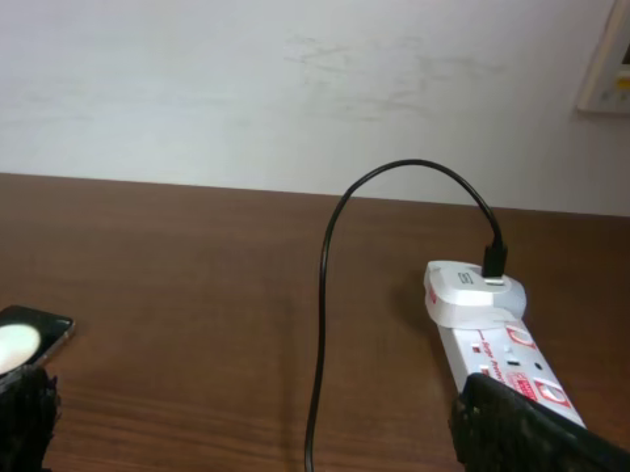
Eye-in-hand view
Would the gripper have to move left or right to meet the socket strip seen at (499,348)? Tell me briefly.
Right, judging by the image.
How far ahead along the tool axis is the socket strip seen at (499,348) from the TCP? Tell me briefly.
18.3 centimetres ahead.
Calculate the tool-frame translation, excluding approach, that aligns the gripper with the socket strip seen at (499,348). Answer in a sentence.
It's 17.9 centimetres to the right and 13.8 centimetres down in the gripper's frame.
